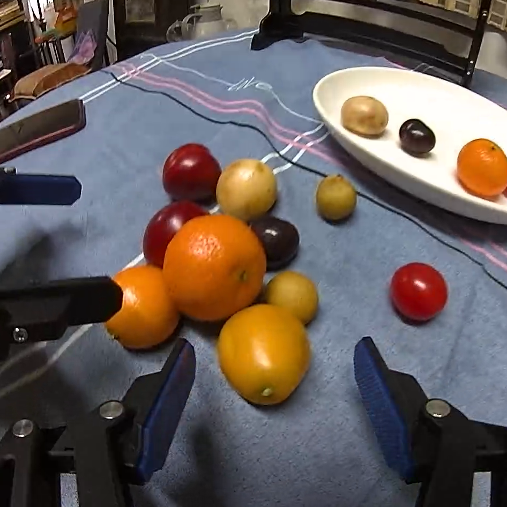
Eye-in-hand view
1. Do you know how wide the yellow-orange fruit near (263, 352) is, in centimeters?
A gripper closing on the yellow-orange fruit near (263, 352) needs an opening of about 3.6 centimeters.
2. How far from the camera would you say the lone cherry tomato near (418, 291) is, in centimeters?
The z-distance from the camera to the lone cherry tomato near (418, 291) is 14.8 centimeters.
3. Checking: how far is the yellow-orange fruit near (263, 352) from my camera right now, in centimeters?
In this image, the depth of the yellow-orange fruit near (263, 352) is roughly 11.5 centimeters.
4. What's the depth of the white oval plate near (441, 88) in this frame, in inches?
The white oval plate near (441, 88) has a depth from the camera of 12.4 inches.
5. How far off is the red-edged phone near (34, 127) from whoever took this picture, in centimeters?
The depth of the red-edged phone near (34, 127) is 28.5 centimeters.
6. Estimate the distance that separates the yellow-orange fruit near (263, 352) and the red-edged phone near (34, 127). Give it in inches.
The Euclidean distance from the yellow-orange fruit near (263, 352) to the red-edged phone near (34, 127) measures 14.9 inches.
